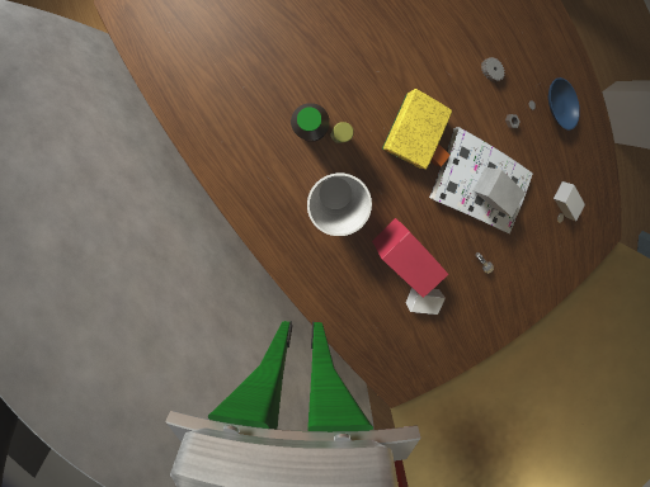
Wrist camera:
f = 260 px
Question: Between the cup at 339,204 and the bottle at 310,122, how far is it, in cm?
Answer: 16.9 cm

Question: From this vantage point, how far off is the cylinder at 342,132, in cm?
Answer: 32.9 cm

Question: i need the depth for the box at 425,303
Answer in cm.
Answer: 47.7 cm

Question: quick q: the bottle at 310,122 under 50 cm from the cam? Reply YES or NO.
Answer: YES

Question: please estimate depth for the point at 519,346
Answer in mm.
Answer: 573 mm

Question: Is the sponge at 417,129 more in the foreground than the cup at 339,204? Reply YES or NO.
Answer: YES

